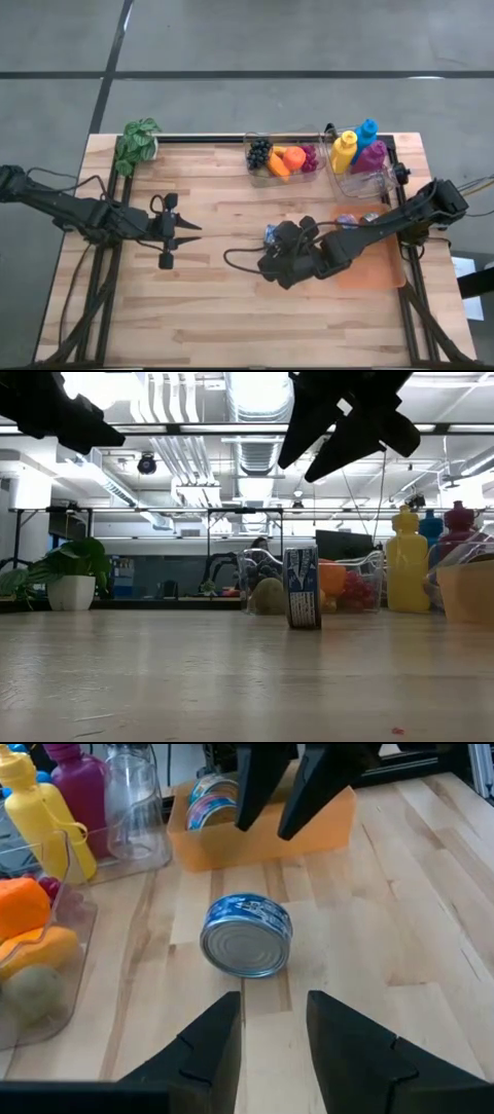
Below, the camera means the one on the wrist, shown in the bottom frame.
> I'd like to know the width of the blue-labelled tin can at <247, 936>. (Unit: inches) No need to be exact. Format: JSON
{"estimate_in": 3}
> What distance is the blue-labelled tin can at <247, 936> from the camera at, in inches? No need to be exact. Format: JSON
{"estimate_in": 13}
